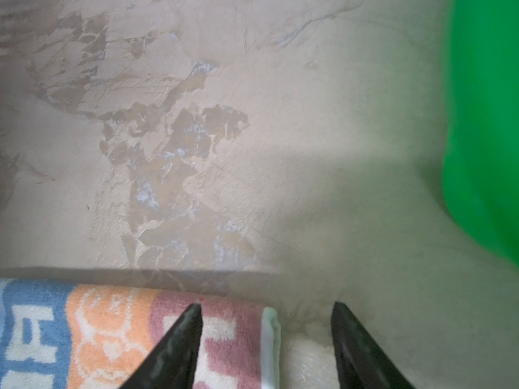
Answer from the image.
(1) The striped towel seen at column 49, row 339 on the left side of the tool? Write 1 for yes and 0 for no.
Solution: 1
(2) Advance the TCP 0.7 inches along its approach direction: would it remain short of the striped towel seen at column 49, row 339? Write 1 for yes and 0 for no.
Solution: 1
